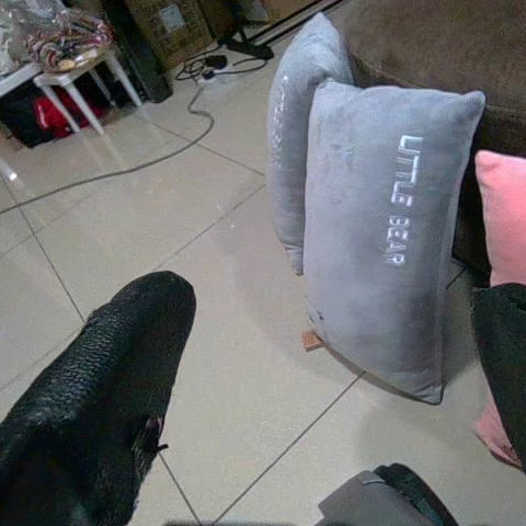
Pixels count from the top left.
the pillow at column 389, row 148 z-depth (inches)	19
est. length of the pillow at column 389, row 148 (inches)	15
